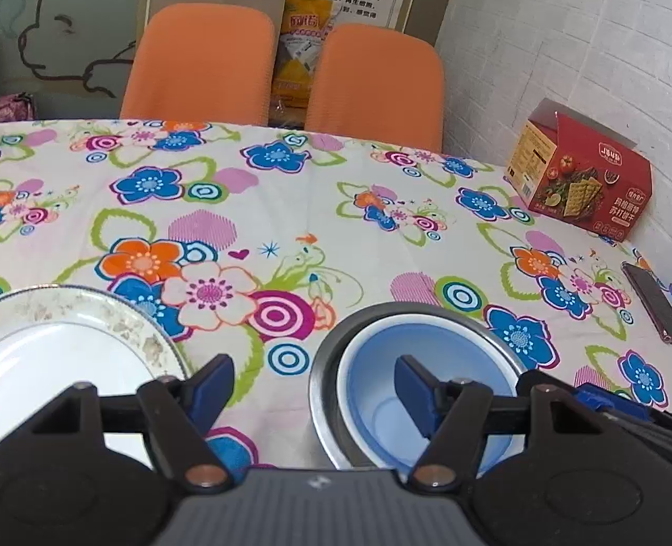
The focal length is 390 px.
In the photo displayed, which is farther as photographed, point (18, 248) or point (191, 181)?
point (191, 181)

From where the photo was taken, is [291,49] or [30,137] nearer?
[30,137]

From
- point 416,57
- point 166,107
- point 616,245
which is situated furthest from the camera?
point 416,57

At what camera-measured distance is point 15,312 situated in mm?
183

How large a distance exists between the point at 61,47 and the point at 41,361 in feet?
5.152

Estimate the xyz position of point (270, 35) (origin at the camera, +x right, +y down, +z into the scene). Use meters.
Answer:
(-0.153, -0.570, 0.802)

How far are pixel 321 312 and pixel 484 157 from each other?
36.93 inches

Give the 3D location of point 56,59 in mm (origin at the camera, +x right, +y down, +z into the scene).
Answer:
(-1116, -856, 1081)

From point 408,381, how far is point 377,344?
0.097 metres

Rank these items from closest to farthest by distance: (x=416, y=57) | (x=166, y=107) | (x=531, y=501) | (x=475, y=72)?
(x=531, y=501) → (x=166, y=107) → (x=416, y=57) → (x=475, y=72)

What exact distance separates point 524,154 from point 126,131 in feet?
2.001

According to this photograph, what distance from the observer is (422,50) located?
927mm

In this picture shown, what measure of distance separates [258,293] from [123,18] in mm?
1437

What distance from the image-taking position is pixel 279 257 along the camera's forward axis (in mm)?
333

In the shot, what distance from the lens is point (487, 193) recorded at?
55.0 centimetres

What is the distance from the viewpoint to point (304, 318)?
0.952 ft

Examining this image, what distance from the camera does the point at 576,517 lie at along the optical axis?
0.044 meters

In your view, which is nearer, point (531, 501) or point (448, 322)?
point (531, 501)

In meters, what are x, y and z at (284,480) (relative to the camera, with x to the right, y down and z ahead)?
(-0.009, 0.035, 0.059)

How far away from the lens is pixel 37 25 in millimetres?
955

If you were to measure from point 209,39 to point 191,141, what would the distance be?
519mm

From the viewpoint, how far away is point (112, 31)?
3.573 feet

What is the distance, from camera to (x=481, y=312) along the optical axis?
0.341 metres
